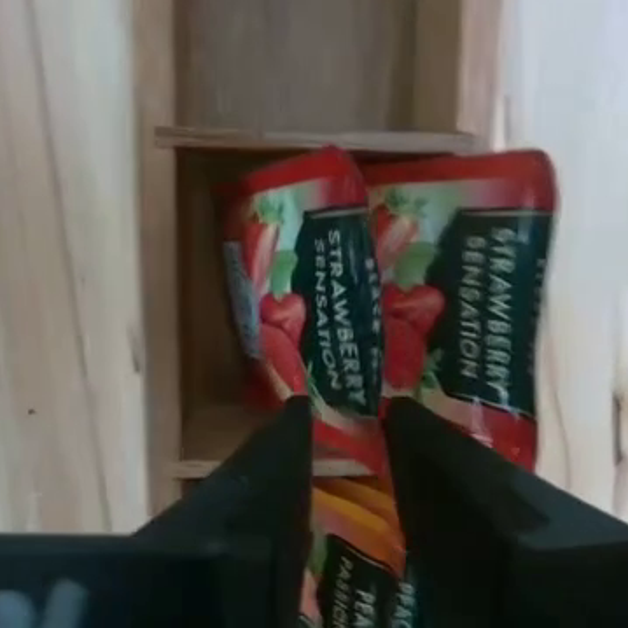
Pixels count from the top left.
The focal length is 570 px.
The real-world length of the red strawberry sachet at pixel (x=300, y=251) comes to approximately 6.5 cm.
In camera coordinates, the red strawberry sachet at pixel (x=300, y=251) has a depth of 12.5 cm.
